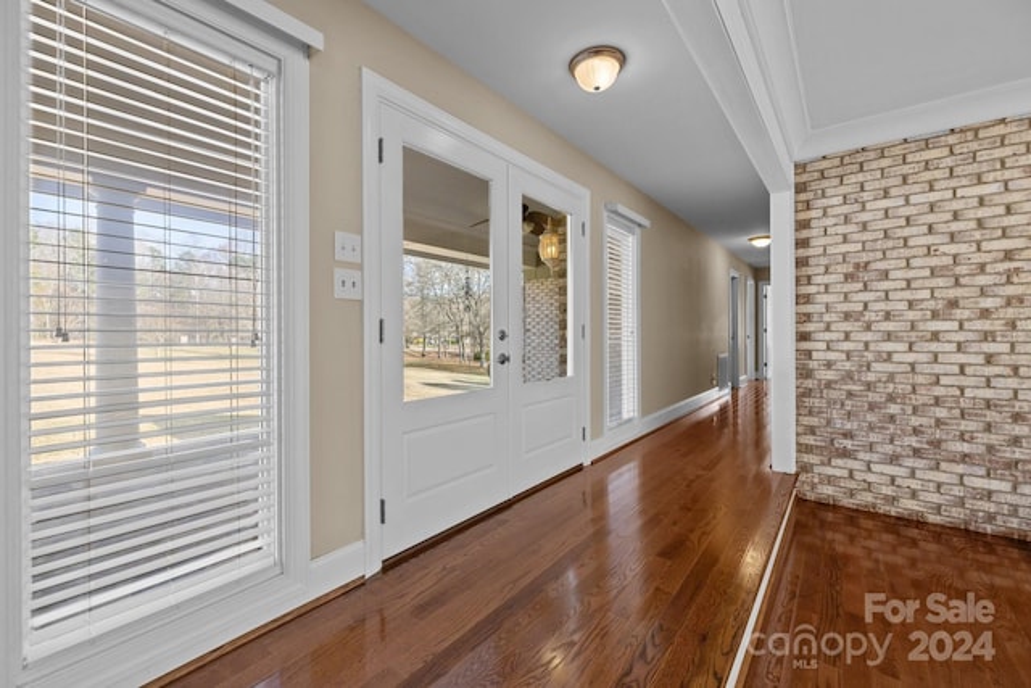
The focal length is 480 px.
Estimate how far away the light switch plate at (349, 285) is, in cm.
195.4
